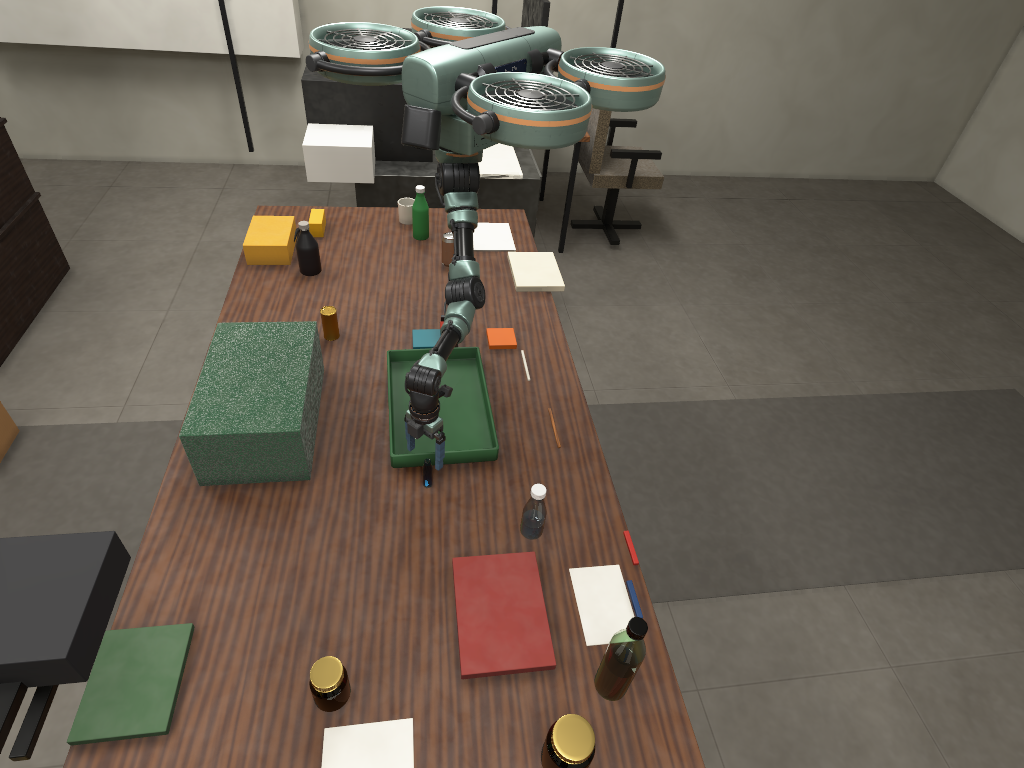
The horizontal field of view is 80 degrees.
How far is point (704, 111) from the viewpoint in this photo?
466.0 cm

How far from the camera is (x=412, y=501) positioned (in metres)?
1.507

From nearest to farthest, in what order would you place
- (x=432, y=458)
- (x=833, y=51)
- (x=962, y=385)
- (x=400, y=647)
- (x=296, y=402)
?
1. (x=400, y=647)
2. (x=296, y=402)
3. (x=432, y=458)
4. (x=962, y=385)
5. (x=833, y=51)

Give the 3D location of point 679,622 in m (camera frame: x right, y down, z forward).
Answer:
(0.582, 0.828, 2.125)

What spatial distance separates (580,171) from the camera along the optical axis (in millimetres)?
4850

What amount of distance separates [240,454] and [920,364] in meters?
3.476

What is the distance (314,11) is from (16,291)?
95.35 inches

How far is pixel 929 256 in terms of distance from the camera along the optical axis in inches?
169.92

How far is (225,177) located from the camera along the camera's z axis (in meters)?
4.272

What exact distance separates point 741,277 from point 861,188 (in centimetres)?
214.6

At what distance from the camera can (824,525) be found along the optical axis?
248.3cm

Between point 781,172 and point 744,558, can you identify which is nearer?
point 744,558

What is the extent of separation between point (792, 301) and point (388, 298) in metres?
2.676

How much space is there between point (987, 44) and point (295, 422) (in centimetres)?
582.4

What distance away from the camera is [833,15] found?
14.175ft

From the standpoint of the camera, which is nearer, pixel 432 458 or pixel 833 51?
pixel 432 458

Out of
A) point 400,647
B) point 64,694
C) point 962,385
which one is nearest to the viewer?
point 400,647

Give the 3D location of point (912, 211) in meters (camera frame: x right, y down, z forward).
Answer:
(3.183, -1.371, 4.861)

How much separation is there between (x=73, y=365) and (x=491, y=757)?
2693mm

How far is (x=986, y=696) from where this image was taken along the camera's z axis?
2.026 m

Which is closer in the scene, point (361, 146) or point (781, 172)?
point (361, 146)

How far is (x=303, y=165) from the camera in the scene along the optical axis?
451.7 centimetres

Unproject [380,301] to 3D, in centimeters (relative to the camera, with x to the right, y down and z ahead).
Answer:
(-45.3, -28.4, 210.7)
